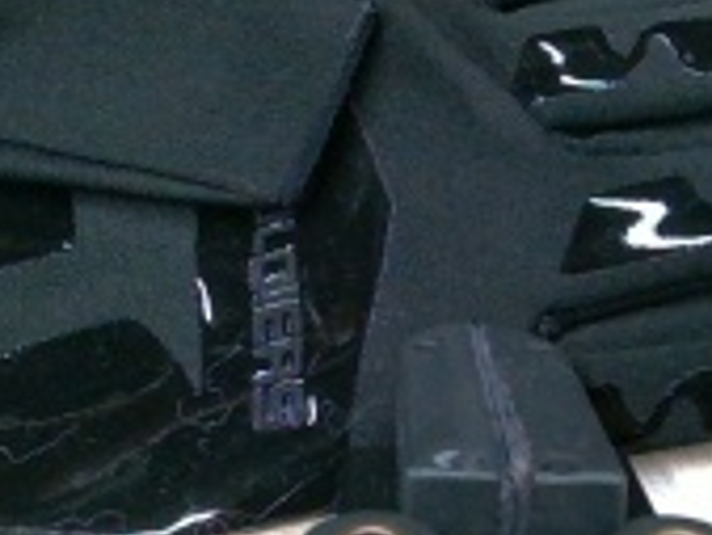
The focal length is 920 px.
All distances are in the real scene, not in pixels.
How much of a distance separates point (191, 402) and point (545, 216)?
0.050m

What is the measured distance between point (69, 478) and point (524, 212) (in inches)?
2.55

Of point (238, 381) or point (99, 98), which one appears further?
point (99, 98)

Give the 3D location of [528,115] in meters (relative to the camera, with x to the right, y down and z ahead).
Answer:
(0.023, -0.020, 0.125)

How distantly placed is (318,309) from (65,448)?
35 mm

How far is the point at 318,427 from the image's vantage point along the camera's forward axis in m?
0.109

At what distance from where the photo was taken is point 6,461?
11.1 cm

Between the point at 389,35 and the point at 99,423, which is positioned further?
the point at 389,35

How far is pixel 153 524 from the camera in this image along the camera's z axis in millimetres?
108

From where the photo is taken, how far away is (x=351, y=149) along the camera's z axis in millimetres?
125

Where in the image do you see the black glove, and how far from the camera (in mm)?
[14,141], 129 mm

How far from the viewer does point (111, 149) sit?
0.127 metres

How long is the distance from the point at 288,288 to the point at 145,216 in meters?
0.024

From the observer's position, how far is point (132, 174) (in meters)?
0.125

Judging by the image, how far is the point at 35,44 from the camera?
0.141 metres

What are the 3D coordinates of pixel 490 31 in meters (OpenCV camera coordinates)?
(0.019, -0.034, 0.133)

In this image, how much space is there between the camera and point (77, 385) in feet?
0.373
